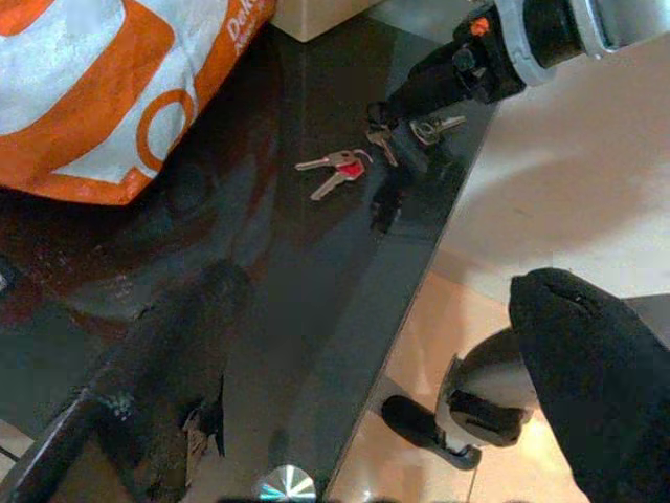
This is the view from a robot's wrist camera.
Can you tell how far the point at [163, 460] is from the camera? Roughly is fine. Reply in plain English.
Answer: 66 millimeters, roughly.
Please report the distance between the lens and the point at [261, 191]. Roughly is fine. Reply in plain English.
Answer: The camera is 315 millimeters from the point at [261, 191].
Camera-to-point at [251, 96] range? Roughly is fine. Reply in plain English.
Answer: Somewhere near 360 millimeters.
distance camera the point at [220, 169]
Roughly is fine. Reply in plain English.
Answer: About 322 millimeters.
